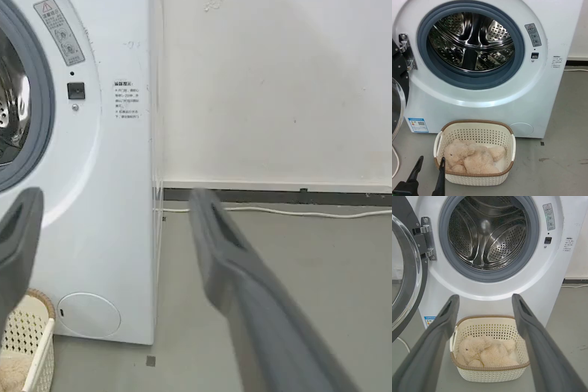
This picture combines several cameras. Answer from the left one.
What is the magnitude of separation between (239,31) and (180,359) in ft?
2.419

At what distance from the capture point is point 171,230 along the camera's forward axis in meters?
1.003

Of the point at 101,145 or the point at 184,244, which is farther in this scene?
the point at 184,244

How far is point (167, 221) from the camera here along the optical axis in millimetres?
1034

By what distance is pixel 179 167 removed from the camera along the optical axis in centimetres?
107.3

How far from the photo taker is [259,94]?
981 mm

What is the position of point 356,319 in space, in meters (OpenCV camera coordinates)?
(0.301, 0.237, 0.800)

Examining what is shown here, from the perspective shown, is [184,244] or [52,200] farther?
[184,244]

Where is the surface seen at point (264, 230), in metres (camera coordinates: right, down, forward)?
(0.173, 0.088, 1.040)

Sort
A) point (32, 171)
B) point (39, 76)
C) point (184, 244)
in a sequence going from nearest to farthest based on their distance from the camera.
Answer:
point (39, 76) < point (32, 171) < point (184, 244)

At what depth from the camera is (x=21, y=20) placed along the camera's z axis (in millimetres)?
397

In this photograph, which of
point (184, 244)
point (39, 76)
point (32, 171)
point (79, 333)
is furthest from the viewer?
point (184, 244)

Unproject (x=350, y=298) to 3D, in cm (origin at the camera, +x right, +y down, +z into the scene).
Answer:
(30.6, 20.9, 84.7)

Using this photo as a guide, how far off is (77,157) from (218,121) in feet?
1.920

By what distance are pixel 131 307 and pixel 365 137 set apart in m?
0.775

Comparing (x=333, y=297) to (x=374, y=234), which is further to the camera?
(x=374, y=234)

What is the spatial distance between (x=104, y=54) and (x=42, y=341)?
15.22 inches

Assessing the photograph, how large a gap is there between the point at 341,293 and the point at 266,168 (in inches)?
14.73

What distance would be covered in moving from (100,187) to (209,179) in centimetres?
61.9

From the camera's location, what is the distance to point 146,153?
0.469m

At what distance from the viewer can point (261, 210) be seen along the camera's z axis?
1115 millimetres

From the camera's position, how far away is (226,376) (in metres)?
0.663

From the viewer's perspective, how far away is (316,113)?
1.017m
